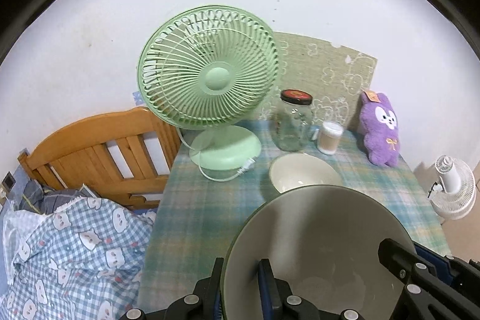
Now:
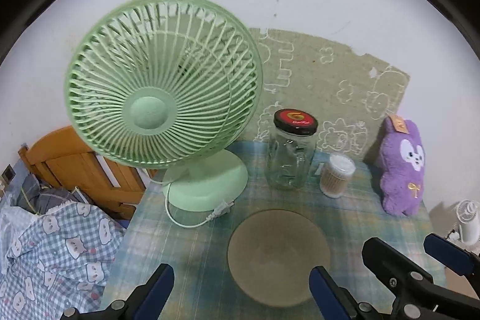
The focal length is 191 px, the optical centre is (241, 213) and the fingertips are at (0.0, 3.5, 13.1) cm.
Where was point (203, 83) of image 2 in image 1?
[251, 60]
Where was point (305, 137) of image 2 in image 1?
[305, 107]
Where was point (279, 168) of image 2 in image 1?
[287, 133]
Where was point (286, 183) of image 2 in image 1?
[294, 144]
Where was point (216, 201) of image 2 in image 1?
[242, 160]
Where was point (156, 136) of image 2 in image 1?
[220, 96]
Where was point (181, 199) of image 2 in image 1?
[211, 162]
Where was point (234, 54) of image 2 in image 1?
[266, 44]
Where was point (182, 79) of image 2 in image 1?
[238, 57]
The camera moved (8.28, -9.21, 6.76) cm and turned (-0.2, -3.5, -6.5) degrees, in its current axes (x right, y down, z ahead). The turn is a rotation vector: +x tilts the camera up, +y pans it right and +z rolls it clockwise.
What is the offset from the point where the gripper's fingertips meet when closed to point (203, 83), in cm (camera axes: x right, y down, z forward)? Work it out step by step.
Match in image 1: (251, 60)
Lens distortion: too large to triangulate
Depth by eye ≈ 13.0 cm
Right of the camera ≈ -3.1 cm
Down from the camera ≈ -10.9 cm
Offset = (right, down, depth) - fingertips = (-3.1, -10.9, 13.0) - (0.0, 3.5, 13.1) = (-3.1, -14.4, -0.1) cm
If I closed now, would that point be between the fingertips? no
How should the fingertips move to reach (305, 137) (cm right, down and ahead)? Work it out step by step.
Match in image 1: (305, 107)
Lens distortion: too large to triangulate
Depth by eye ≈ 26.3 cm
Right of the camera ≈ 9.8 cm
Down from the camera ≈ -11.6 cm
Offset = (right, down, depth) - fingertips = (9.8, -11.6, 26.3) - (0.0, 3.5, 13.1) = (9.8, -15.1, 13.2) cm
If I closed now, would that point be between the fingertips? no
